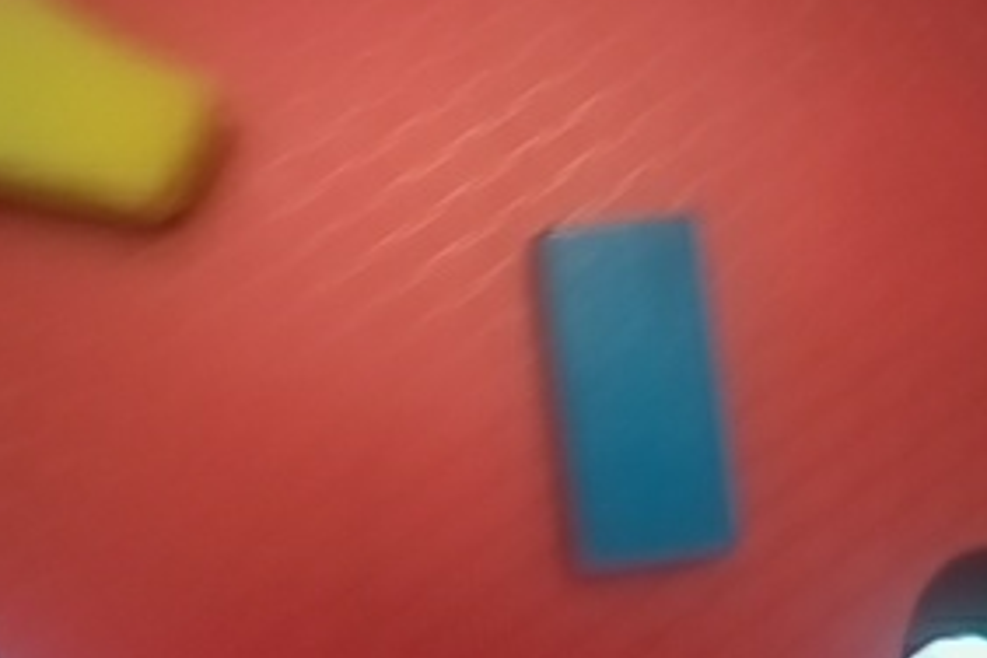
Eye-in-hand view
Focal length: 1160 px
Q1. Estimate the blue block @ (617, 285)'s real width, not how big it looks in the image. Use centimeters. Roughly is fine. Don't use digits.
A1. three centimetres

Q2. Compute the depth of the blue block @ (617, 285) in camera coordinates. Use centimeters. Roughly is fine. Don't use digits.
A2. twenty-one centimetres

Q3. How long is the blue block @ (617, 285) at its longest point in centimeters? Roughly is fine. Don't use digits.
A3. six centimetres

